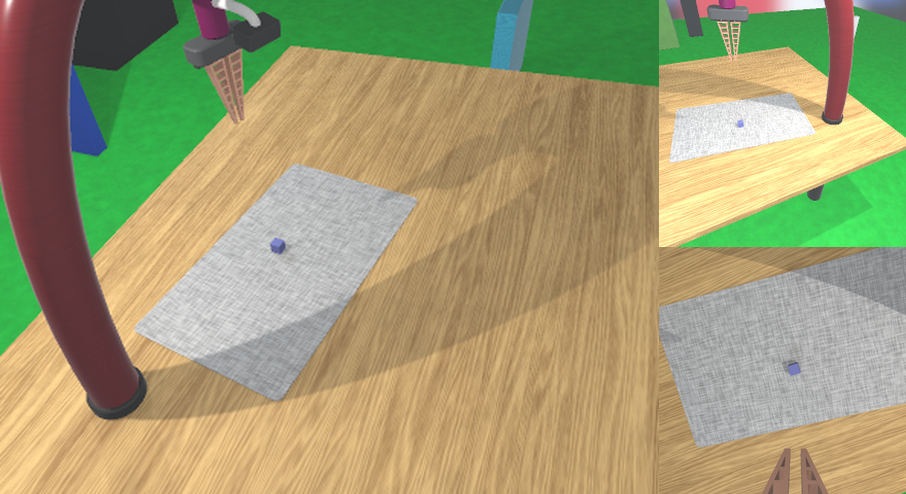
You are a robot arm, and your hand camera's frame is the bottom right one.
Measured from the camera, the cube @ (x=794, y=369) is 43.3 cm away.
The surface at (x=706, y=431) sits 49.3 cm from the camera.
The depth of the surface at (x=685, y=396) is 48.5 cm.
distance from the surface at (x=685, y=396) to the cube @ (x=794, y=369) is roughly 24.7 cm
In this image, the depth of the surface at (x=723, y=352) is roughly 46.2 cm.
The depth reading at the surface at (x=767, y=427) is 48.0 cm.
